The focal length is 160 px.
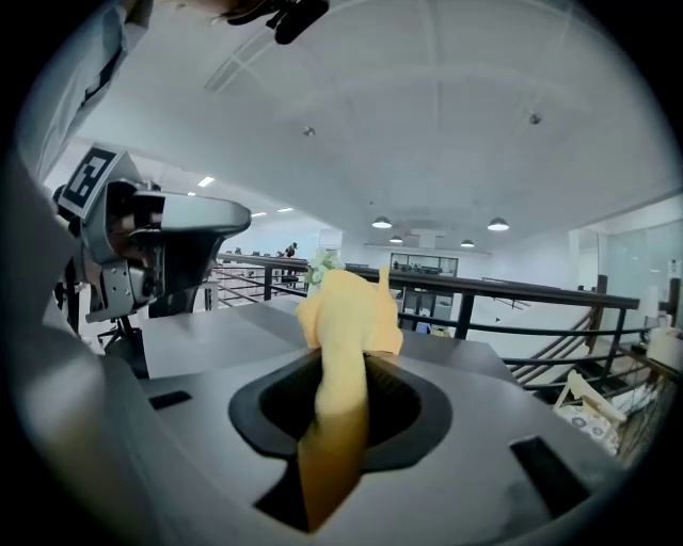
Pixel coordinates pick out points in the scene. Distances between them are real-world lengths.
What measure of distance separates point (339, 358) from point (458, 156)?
4.034 m

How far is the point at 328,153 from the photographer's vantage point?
3.008 meters

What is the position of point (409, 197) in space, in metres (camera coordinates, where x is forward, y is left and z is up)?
(4.298, -1.960, 2.097)

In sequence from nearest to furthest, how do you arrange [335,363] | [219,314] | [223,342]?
[335,363], [223,342], [219,314]

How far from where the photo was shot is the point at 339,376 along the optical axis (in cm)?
8.6

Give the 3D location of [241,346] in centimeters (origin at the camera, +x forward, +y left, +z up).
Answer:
(43.1, 31.7, -24.2)

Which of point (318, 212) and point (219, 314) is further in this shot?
point (318, 212)

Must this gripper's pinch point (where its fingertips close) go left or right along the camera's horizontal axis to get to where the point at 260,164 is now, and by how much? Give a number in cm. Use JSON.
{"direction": "left", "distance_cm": 146.4}

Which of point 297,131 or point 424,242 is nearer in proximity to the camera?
point 297,131

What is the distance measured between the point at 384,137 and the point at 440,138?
1030 millimetres

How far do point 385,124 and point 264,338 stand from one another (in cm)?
335.3

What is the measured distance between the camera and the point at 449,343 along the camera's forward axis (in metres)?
0.572

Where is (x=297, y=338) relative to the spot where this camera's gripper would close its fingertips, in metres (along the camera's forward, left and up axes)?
(0.440, 0.157, -0.199)

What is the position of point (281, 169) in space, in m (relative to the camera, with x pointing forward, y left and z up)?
(2.755, 1.200, 1.971)

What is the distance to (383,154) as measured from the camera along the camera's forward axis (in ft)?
9.419

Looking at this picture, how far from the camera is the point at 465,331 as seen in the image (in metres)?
0.671

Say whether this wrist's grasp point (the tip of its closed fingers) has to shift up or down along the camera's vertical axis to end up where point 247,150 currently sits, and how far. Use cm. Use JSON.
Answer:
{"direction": "up", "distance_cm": 204.2}

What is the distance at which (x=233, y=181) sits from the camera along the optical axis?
7.368ft

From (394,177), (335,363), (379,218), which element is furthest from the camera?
(379,218)

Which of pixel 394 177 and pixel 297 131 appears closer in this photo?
pixel 297 131

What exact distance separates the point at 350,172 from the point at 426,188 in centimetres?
203.2

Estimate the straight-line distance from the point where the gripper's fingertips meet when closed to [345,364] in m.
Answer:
0.020

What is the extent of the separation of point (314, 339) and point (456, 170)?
433.7 cm

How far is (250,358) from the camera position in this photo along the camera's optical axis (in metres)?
0.378

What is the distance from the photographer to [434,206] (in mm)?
4414

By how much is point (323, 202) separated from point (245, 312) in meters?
3.961

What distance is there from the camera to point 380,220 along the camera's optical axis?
13.403 feet
